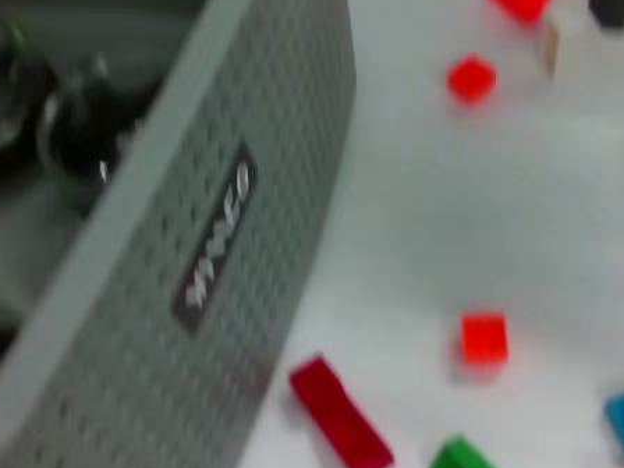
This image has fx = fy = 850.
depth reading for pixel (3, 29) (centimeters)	40
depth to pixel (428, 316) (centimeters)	33
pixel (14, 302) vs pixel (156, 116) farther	pixel (14, 302)
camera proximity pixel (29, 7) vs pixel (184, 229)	pixel (184, 229)
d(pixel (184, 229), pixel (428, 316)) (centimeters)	14
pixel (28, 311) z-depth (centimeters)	36
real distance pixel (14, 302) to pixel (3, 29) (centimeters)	13
